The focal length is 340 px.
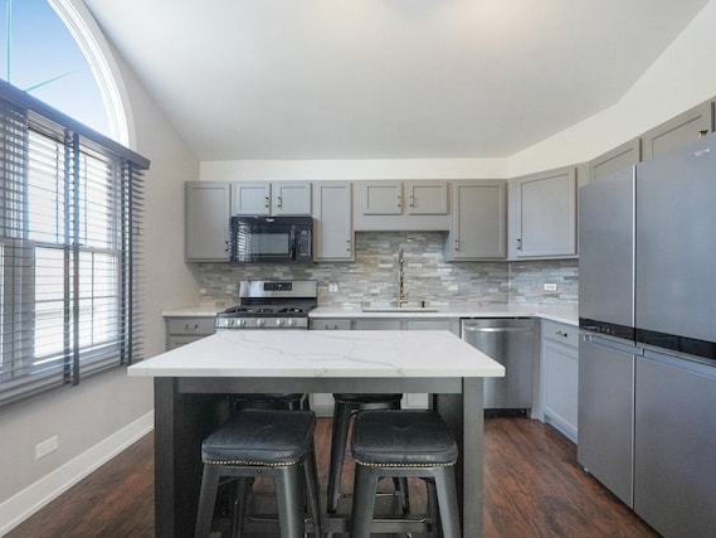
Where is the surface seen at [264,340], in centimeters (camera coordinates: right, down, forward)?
(-42, 33, 156)

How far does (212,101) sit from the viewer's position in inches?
114

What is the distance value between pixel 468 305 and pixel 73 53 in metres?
3.75

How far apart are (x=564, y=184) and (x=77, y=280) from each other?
3630 mm

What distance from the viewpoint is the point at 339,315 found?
2.93 metres

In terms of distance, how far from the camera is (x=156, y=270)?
2930mm

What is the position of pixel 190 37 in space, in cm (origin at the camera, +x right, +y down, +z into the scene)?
(-117, -162, 238)

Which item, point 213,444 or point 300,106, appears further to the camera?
point 300,106

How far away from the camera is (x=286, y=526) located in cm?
111

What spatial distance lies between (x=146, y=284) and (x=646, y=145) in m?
3.75

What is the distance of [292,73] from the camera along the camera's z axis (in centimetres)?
262

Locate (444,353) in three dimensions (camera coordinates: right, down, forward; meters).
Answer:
(0.34, 0.33, 1.32)

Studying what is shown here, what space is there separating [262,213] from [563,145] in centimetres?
291

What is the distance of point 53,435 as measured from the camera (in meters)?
1.96

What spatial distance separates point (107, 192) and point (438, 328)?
2.71 metres

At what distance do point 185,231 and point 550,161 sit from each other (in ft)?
11.8

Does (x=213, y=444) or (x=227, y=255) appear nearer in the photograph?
(x=213, y=444)

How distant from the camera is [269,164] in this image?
360 cm

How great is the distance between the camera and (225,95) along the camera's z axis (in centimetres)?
284

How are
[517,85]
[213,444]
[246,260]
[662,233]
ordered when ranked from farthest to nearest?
1. [246,260]
2. [517,85]
3. [662,233]
4. [213,444]

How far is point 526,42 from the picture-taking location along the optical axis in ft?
7.47

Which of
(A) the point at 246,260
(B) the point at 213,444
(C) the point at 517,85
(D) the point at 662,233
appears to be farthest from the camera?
(A) the point at 246,260
